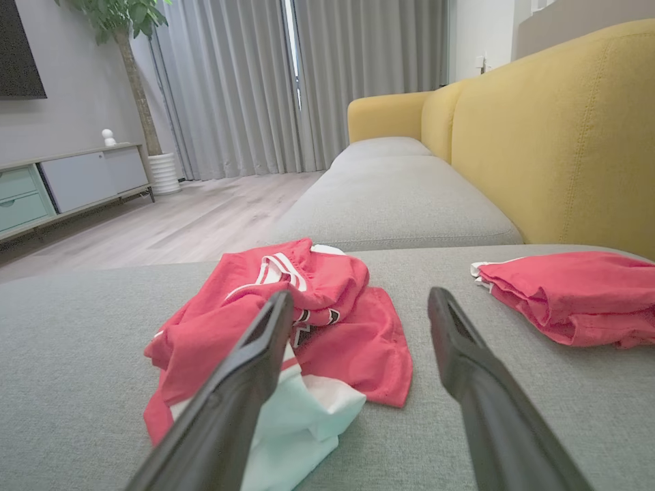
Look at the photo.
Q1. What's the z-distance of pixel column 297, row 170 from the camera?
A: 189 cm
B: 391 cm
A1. B

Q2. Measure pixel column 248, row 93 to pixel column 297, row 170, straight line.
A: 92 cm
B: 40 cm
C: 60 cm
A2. A

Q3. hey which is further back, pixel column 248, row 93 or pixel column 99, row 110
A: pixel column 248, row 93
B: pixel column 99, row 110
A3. A

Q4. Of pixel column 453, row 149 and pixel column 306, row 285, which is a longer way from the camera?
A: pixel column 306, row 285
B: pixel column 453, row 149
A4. B

